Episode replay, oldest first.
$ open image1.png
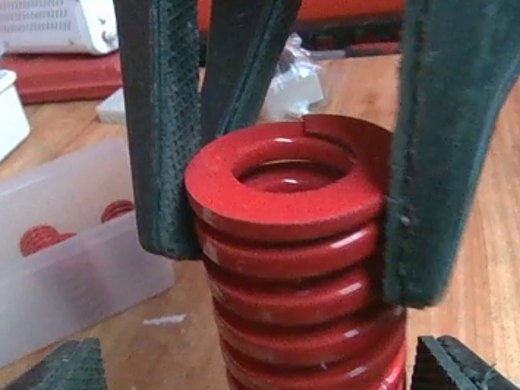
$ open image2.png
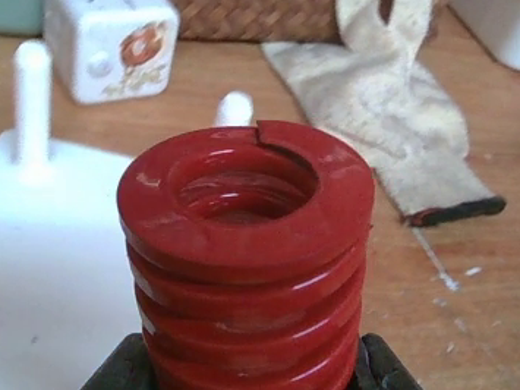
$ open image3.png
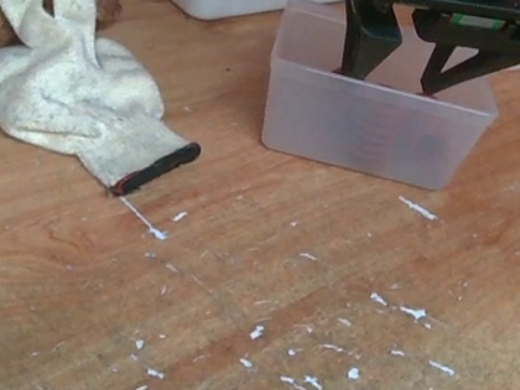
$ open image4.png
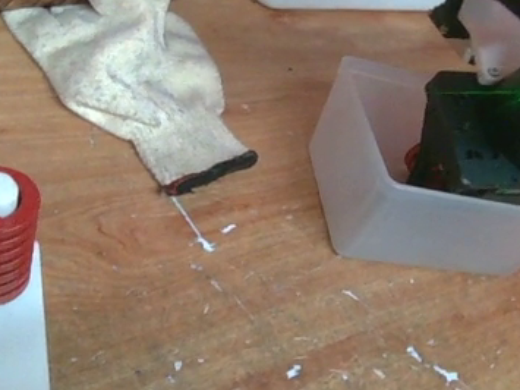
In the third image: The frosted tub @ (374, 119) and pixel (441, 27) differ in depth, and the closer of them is pixel (441, 27).
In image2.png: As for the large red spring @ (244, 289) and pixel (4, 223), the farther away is pixel (4, 223).
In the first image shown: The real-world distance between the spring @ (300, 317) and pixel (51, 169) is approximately 37.3 cm.
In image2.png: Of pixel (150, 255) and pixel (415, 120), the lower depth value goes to pixel (150, 255).
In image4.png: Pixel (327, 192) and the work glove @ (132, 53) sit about 14.6 cm from each other.
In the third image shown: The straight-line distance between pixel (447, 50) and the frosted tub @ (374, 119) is 6.1 cm.
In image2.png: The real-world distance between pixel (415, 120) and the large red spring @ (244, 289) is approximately 32.9 cm.
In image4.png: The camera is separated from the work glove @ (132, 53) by 34.4 cm.
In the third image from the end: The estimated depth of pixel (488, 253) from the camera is 30.9 cm.
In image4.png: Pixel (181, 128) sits 34.6 cm from the camera.
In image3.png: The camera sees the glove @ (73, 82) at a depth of 37.0 cm.
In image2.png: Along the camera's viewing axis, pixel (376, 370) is 7.8 cm out.
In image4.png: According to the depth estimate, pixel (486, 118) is 29.1 cm from the camera.
